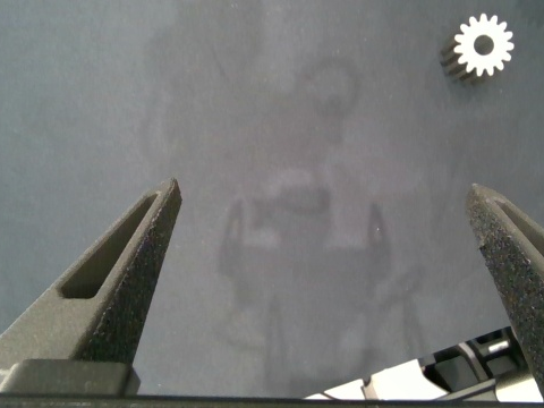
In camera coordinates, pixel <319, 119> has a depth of 28.5 cm.
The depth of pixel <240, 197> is 29.2 cm.
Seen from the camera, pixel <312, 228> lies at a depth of 29.1 cm.
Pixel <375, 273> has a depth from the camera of 29.1 cm.
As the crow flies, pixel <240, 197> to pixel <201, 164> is 4.0 cm.
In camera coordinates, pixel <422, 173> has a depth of 28.4 cm.
